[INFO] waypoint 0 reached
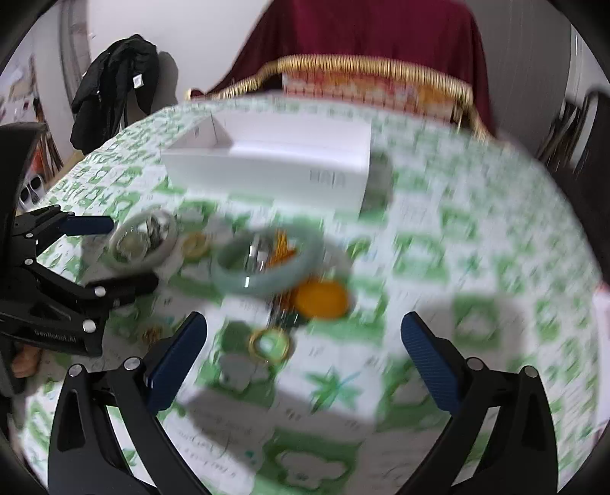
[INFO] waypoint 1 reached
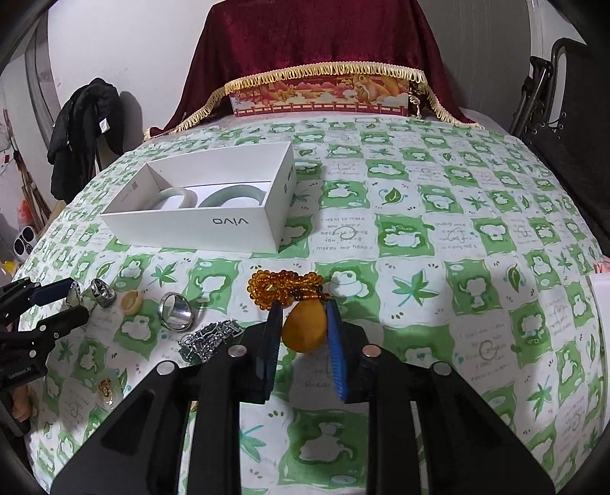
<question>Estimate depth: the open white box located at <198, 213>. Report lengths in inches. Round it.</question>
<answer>6 in</answer>
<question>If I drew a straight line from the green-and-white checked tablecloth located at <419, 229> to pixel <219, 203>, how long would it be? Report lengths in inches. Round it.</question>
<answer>7 in</answer>
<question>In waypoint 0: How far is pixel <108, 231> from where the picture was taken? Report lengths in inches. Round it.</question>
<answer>7 in</answer>
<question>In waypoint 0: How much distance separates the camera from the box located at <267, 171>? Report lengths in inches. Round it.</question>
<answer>7 in</answer>
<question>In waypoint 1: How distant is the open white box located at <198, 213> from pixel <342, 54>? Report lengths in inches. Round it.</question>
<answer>16 in</answer>
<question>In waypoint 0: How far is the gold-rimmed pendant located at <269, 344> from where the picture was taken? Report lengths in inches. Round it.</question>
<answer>5 in</answer>
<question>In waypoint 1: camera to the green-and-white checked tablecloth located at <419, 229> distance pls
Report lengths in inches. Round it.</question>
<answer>7 in</answer>
